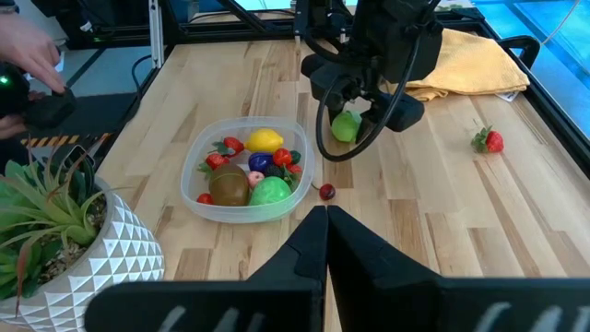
The ball at (346, 126) is approximately four centimetres in width.
